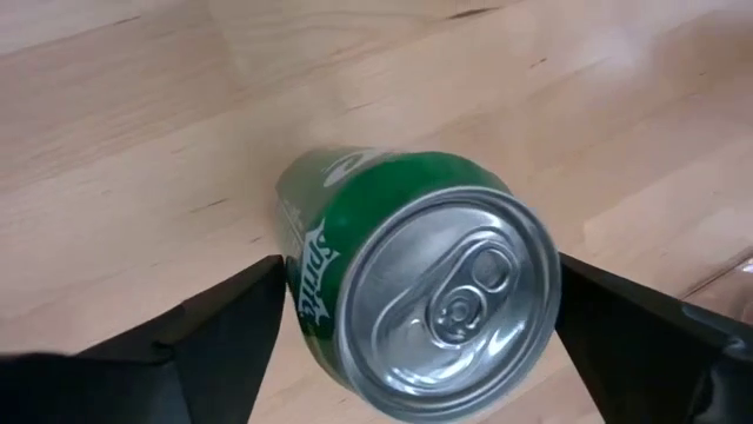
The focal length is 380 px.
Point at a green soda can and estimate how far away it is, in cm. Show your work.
Location: (400, 283)
Edge pixels: (289, 289), (561, 278)
Size in pixels = √((561 - 289)² + (289 - 278)²) = 272 px
Physical size ≈ 6.9 cm
Distance from the camera = focal length × physical size / size in pixels = 380 × 6.9 / 272 = 9.6 cm
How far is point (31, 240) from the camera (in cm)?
16.7
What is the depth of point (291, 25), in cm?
18.8
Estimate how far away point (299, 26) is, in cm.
19.0
